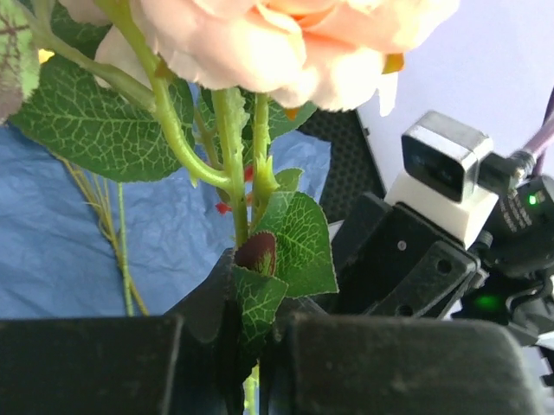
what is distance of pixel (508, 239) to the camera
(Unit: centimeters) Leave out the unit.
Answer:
26.0
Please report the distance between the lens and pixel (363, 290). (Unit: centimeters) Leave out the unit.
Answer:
23.3
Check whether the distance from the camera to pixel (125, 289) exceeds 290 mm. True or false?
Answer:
True.
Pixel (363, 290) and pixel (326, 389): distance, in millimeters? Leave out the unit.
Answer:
209
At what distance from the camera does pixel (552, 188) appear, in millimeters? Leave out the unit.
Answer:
251
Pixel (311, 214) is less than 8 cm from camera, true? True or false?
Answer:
False.
